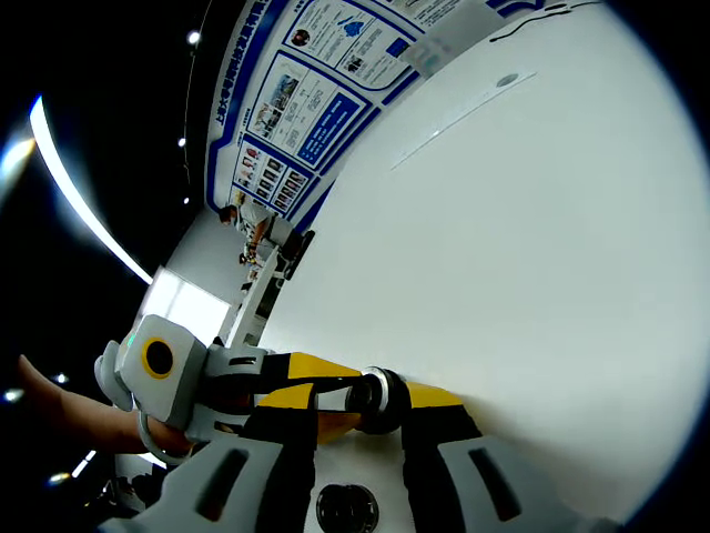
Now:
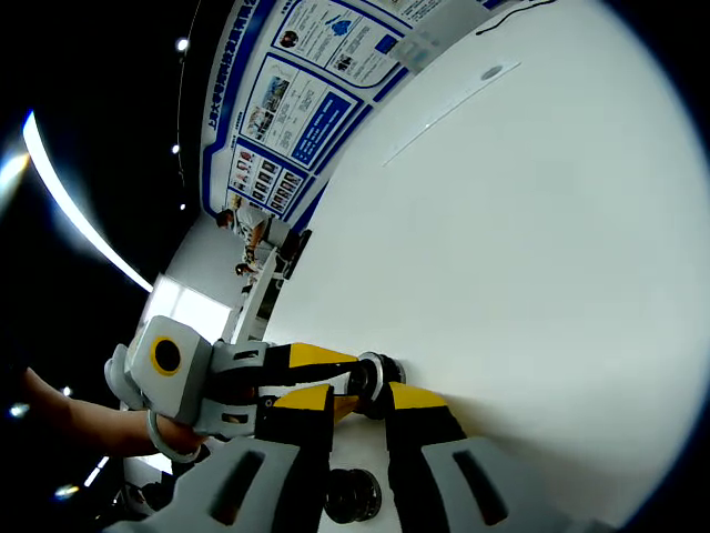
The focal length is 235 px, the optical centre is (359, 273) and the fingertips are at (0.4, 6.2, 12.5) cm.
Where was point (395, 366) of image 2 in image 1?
[401, 382]
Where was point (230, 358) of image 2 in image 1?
[225, 363]
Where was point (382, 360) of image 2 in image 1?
[387, 375]
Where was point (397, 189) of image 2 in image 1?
[405, 195]
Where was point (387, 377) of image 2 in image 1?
[393, 393]
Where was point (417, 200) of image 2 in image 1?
[426, 208]
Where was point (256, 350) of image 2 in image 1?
[254, 357]
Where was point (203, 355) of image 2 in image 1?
[197, 359]
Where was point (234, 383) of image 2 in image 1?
[229, 390]
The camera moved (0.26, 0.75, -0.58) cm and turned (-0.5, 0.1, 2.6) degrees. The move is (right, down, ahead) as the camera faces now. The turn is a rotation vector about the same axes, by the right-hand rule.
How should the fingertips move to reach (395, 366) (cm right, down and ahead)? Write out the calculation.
Match in image 1: (401, 382)
Lens distortion: too large to triangulate
Depth by eye ≈ 13.1 cm
Right of the camera ≈ 2.1 cm
Down from the camera ≈ 5.5 cm
Offset = (right, down, depth) − fingertips = (2.1, 5.5, 13.1) − (0.4, 6.2, 12.5) = (1.7, -0.7, 0.6) cm
Is that point where the fingertips would close? maybe
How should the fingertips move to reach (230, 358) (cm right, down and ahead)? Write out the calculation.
Match in image 1: (225, 363)
Lens distortion: too large to triangulate
Depth by eye ≈ 15.3 cm
Right of the camera ≈ -10.0 cm
Down from the camera ≈ 6.5 cm
Offset = (right, down, depth) − fingertips = (-10.0, 6.5, 15.3) − (0.4, 6.2, 12.5) = (-10.4, 0.3, 2.8) cm
Is that point where the fingertips would close? no
